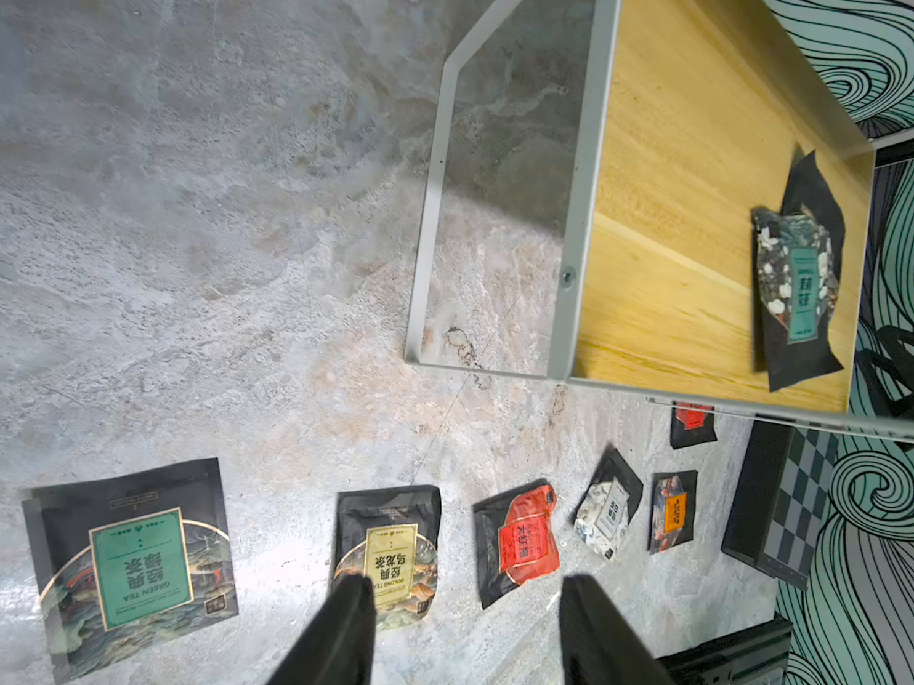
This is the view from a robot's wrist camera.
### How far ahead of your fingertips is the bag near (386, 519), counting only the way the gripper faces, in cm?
14.9 centimeters

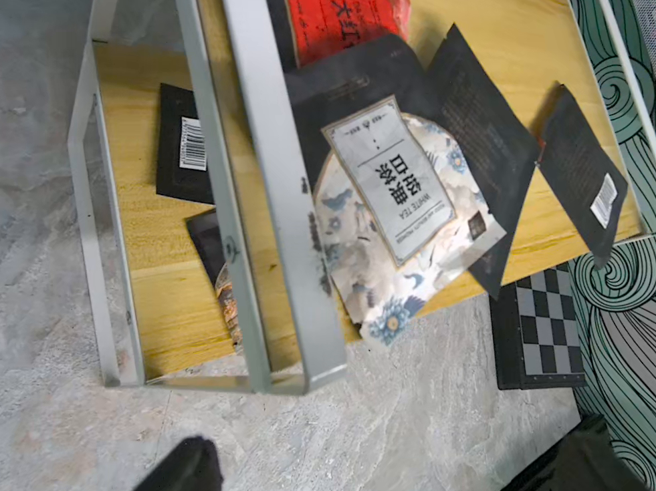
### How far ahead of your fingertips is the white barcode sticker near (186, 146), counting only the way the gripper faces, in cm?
21.9 centimeters

